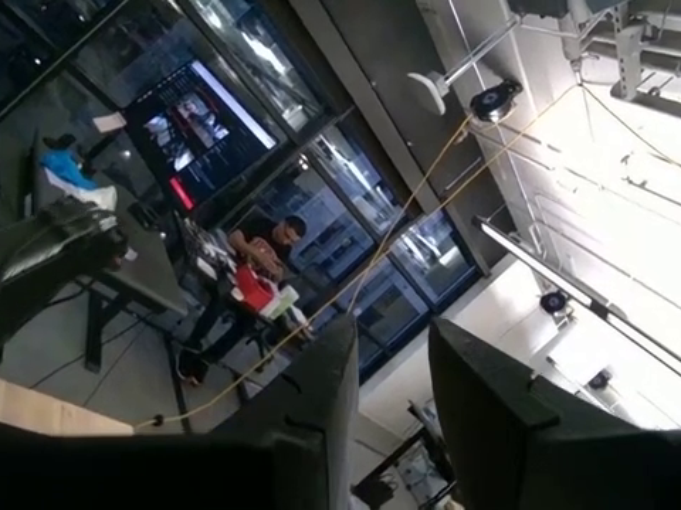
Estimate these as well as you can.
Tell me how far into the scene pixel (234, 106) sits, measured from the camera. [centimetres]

127.2 centimetres.

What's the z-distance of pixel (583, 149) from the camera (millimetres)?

3030 millimetres.

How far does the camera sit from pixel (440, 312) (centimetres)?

490.0 centimetres.

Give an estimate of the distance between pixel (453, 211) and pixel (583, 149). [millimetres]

1459 millimetres.

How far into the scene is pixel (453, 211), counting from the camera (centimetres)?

434.0 centimetres.

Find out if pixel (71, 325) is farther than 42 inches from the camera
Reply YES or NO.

YES.

